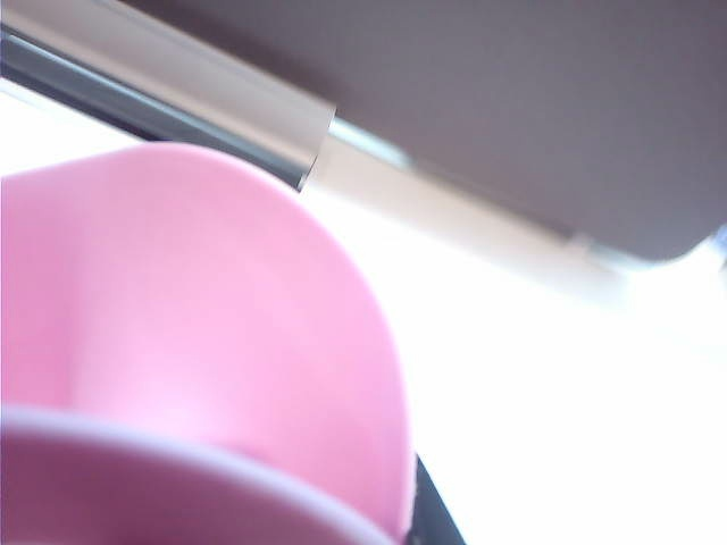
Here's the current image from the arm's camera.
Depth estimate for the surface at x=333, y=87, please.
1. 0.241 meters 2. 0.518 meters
2
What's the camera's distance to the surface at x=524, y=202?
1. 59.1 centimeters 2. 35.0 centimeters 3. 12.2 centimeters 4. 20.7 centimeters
1
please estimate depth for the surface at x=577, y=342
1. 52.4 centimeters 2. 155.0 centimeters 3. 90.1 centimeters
1
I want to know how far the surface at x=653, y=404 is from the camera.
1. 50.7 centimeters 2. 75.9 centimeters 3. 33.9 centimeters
1
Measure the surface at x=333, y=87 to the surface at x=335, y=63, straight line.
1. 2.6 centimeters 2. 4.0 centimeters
1
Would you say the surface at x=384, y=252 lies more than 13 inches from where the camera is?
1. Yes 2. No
1
